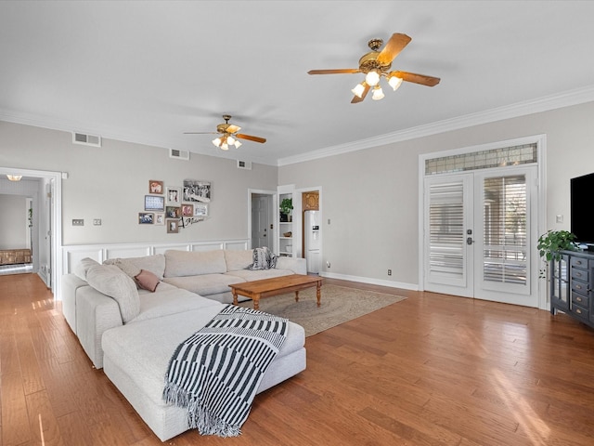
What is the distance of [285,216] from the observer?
8.19 m

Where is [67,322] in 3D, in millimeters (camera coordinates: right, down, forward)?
(-2823, 1226, 3865)

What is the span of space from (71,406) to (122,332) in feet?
1.70

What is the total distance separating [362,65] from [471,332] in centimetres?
308

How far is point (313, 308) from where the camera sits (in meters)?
4.46

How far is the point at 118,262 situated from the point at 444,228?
16.6 ft

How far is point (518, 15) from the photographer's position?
8.47ft

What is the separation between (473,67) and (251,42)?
95.1 inches

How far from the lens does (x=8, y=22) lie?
261 cm

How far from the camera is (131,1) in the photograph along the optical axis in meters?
2.39

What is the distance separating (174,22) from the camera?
2.65m

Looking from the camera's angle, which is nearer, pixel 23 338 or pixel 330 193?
pixel 23 338

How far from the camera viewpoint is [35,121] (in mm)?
4891

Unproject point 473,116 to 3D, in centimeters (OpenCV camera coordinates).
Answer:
(278, -167, 494)

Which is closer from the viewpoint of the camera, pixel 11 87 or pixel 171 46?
pixel 171 46

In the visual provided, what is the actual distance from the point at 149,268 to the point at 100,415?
2704 millimetres

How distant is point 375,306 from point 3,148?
6.02 m

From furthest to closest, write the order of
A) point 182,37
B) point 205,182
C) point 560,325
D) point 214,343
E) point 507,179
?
1. point 205,182
2. point 507,179
3. point 560,325
4. point 182,37
5. point 214,343

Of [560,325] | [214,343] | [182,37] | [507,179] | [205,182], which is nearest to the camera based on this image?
[214,343]

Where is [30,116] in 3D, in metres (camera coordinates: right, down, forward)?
(-4.08, -1.62, 4.80)

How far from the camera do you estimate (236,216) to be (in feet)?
24.5

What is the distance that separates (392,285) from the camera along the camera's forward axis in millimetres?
6008

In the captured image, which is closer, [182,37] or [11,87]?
[182,37]
